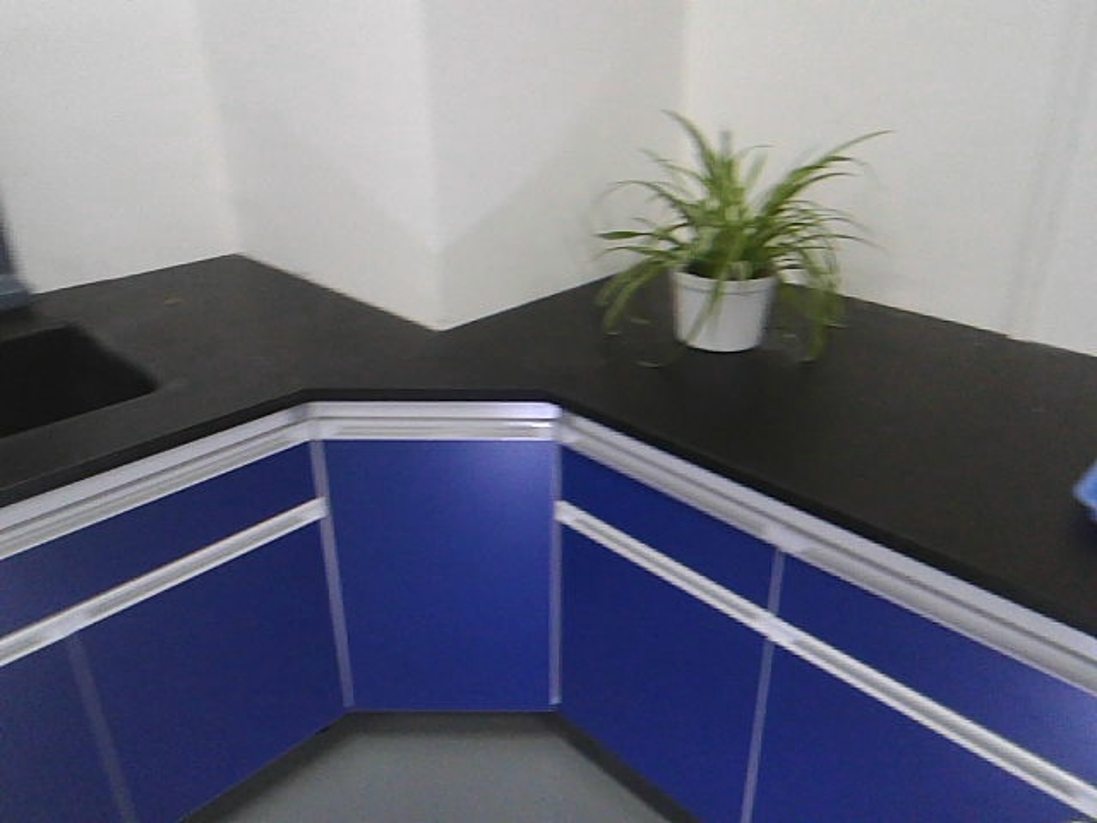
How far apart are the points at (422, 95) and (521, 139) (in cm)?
23.9
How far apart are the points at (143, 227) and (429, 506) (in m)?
0.945
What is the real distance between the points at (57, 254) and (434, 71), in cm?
88.1
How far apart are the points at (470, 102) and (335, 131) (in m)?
0.248
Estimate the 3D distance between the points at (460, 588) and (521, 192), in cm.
72.3
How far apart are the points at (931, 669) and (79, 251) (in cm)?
167.6
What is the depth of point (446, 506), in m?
1.396
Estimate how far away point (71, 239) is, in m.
1.690
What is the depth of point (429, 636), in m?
1.508
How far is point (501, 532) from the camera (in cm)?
141.9
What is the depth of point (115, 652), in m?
1.234
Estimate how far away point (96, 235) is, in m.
1.732
